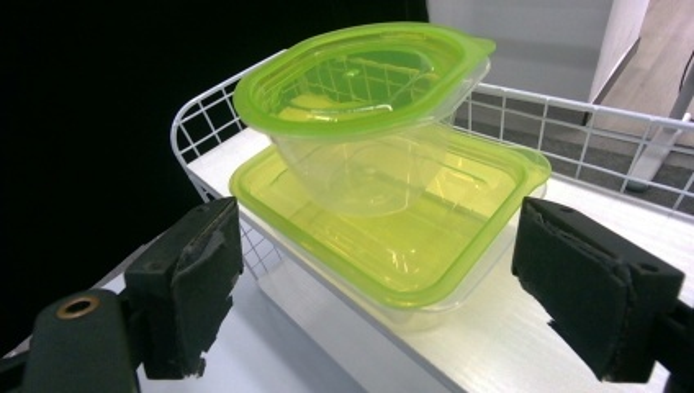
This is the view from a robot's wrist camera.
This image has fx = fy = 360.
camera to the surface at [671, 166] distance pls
129.8 cm.
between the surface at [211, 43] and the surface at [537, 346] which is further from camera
The surface at [211, 43].
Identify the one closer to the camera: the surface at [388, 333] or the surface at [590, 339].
The surface at [590, 339].
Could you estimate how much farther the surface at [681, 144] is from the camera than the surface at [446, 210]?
117.4 cm.
